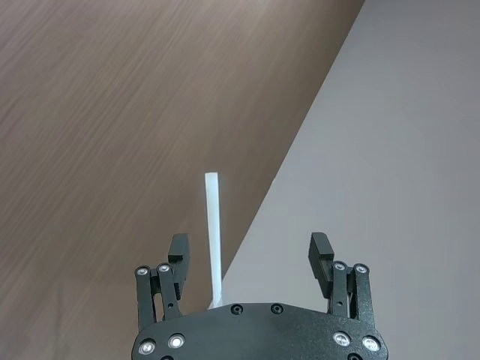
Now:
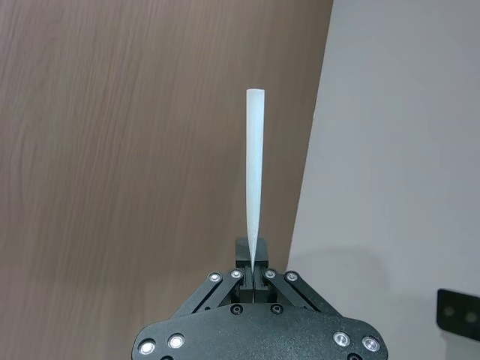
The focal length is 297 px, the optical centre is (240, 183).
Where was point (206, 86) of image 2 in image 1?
[188, 117]
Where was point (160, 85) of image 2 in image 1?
[149, 100]
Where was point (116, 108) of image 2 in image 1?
[104, 105]
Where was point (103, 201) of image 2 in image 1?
[56, 181]
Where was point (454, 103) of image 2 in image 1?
[381, 202]
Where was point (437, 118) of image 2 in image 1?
[367, 210]
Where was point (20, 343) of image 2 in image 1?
out of view
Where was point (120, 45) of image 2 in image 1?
[129, 56]
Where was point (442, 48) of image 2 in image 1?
[383, 157]
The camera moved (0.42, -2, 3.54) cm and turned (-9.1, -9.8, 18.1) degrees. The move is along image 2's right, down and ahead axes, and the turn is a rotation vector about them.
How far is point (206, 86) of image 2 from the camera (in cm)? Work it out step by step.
In image 1: (188, 117)
Lens distortion: small
With the camera's turn undone = (188, 117) rotated by (9.1, 9.8, -18.1) degrees = (212, 80)
Parallax in x = 212 - 206 = 6 px, too small to triangulate
Depth ≈ 40.1 cm
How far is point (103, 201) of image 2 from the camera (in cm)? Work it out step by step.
In image 1: (56, 181)
Lens distortion: small
With the camera's turn undone = (56, 181) rotated by (9.1, 9.8, -18.1) degrees = (120, 182)
Parallax in y = 182 - 201 = -19 px
Pixels from centre = 182 - 183 = -1 px
Depth = (focal length * move down - pixels from centre * move ahead) / parallax = (297 * (-2) - (-1) * 3.54) / (-19) = (-594 - (-3.54)) / (-19) = -590.46 / (-19) = 31.1 cm
